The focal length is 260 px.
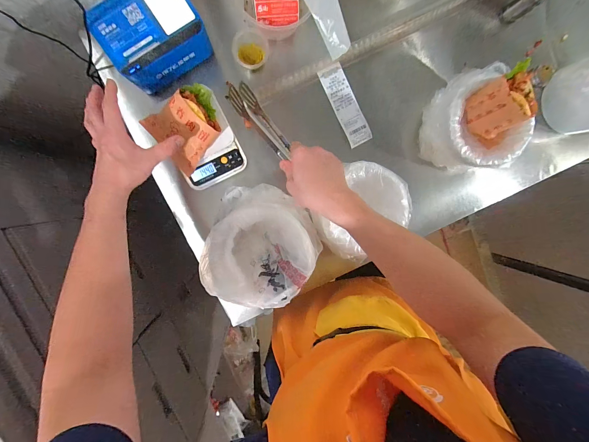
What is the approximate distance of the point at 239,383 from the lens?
122.4cm

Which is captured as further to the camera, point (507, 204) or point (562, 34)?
point (507, 204)

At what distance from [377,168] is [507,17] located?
48.1 cm

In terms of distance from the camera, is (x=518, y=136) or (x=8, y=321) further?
(x=518, y=136)

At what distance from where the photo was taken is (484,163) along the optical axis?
51.3 cm

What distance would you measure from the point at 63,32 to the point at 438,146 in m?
0.802

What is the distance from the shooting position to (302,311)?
60.6cm

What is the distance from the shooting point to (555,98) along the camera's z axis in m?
0.576

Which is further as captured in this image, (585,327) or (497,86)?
(585,327)

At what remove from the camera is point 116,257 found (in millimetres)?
353

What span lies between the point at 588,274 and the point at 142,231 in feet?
5.545

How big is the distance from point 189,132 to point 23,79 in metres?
0.465

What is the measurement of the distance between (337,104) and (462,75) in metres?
0.249

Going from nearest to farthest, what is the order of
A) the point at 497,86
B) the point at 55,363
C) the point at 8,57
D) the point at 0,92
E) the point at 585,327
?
the point at 55,363, the point at 497,86, the point at 8,57, the point at 0,92, the point at 585,327

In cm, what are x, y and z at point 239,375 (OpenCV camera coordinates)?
(-27.0, 75.8, 126.2)

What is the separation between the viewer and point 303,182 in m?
0.350

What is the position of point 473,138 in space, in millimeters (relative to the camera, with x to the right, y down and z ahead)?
(389, -179, 559)

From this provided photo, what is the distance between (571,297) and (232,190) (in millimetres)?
1639

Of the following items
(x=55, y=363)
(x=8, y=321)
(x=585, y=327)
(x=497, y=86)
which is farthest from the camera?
(x=585, y=327)

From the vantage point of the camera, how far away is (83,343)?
303 mm

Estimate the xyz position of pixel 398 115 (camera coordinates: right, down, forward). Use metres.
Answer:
(0.248, -0.251, 0.613)

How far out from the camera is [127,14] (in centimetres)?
42.8

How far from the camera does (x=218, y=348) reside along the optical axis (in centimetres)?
97.1
